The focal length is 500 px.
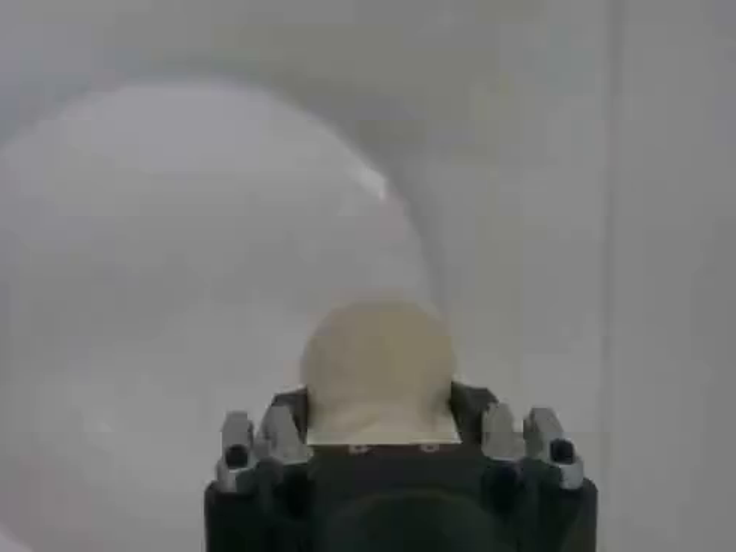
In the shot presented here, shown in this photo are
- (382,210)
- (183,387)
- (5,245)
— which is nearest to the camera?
(5,245)

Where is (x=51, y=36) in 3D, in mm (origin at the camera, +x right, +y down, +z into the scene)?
(-209, -157, 324)

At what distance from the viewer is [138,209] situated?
330 millimetres

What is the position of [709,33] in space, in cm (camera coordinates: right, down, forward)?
(27.8, -19.7, 40.8)

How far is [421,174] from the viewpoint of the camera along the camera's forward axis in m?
0.414

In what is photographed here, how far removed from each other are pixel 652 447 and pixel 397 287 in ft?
0.825

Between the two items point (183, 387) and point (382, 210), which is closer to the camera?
point (183, 387)

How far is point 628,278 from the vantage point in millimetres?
427

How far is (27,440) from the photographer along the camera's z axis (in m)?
0.308

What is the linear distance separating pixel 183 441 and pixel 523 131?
0.377m

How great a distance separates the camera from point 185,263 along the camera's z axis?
0.344 meters

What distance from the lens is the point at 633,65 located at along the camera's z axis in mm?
424

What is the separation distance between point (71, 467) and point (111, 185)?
187mm

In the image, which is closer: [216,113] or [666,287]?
[216,113]

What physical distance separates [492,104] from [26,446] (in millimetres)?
436

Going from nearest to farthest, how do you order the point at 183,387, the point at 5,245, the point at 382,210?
1. the point at 5,245
2. the point at 183,387
3. the point at 382,210

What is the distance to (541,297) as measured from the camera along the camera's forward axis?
44.6 cm

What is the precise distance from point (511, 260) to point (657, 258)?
0.121m

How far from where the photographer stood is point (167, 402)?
34.1cm

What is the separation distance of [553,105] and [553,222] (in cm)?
10.7

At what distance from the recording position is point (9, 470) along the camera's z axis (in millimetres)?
305

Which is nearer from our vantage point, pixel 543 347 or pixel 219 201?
pixel 219 201

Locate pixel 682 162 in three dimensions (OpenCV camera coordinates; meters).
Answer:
(0.262, -0.094, 0.416)
